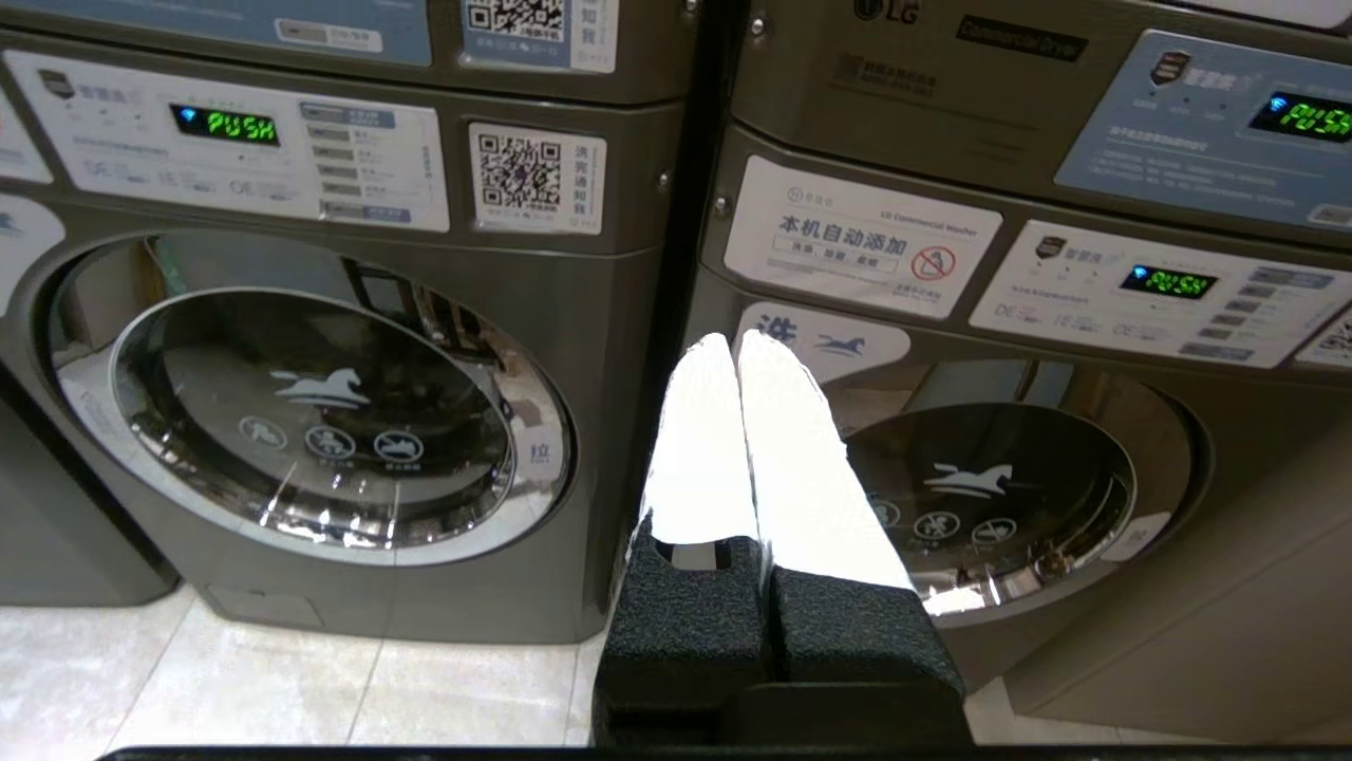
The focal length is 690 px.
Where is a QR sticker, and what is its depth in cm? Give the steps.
Position in the image: (537, 167)
Edge pixels: (473, 176), (603, 182)
Apparent span = sqrt((603 - 473)^2 + (182 - 176)^2) = 130 px
Physical span: about 10.0 cm
Distance from the camera = focal length * physical span / apparent span = 690 * 10.0 / 130 = 53.1 cm
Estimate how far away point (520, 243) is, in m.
0.58
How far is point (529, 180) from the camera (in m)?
0.54
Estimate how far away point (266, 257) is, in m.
0.59
